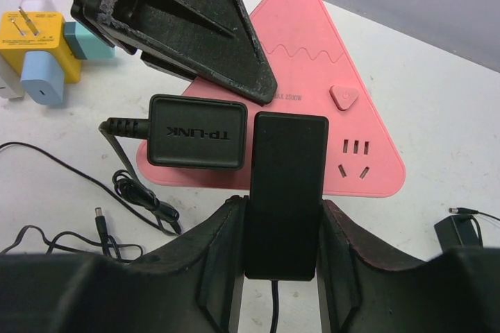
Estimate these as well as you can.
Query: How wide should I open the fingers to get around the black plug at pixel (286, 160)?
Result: Roughly 2.9 centimetres
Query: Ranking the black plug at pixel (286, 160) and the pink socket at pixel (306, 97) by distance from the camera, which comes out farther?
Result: The pink socket
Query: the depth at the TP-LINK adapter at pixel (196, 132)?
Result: Roughly 11.1 centimetres
